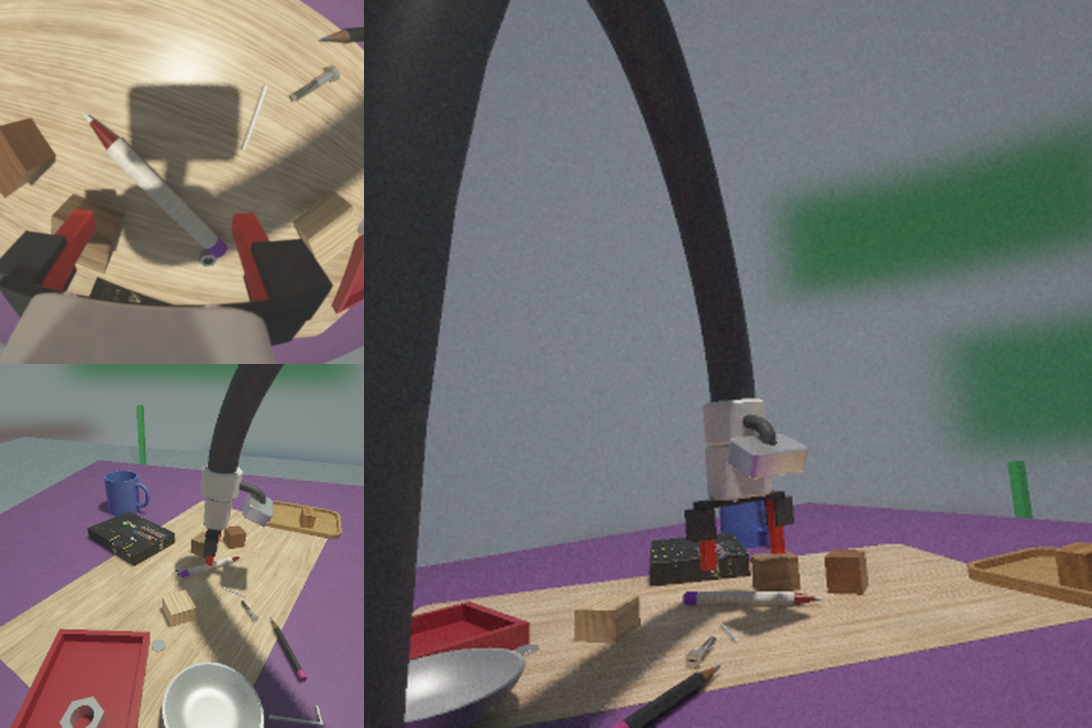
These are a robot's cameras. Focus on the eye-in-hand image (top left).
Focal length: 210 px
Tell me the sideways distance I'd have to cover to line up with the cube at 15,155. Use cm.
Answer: Left: 8.8 centimeters.
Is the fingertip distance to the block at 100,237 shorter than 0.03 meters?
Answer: No.
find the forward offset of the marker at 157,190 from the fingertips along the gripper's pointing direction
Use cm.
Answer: 3.0 centimeters.
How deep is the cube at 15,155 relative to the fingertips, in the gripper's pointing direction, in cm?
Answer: 0.8 centimeters.
